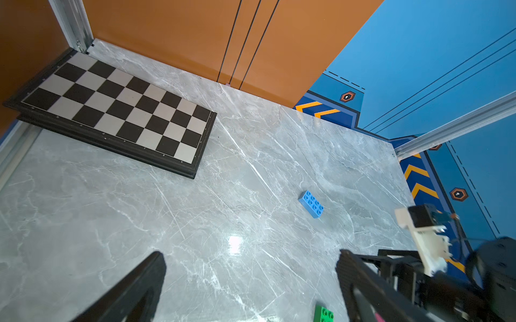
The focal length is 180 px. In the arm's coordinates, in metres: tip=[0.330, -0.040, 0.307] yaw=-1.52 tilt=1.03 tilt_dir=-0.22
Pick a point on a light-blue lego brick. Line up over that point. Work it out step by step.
Light-blue lego brick: pixel (309, 201)
Going straight down, the gripper lands at: (187, 264)
Offset right in the image ≈ 0.281 m
Offset up in the image ≈ 0.134 m
Image right, in the arm's axes = (cos(yaw), sin(yaw)) = (cos(-1.52), sin(-1.52)) = (0.051, -0.999)
Image up, in the arm's axes = (-sin(yaw), cos(yaw)) = (0.999, 0.051)
Move = offset right * image right + offset up * image up = 0.281 * (0.051, -0.999) + 0.134 * (0.999, 0.051) = (0.148, -0.274) m
New position = tip + move = (0.330, -0.040) + (0.148, -0.274) = (0.478, -0.314) m
Length of the move = sqrt(0.148^2 + (-0.274)^2) = 0.311 m
Lined up before moving (within 0.02 m)? 0.311 >= 0.02, so no
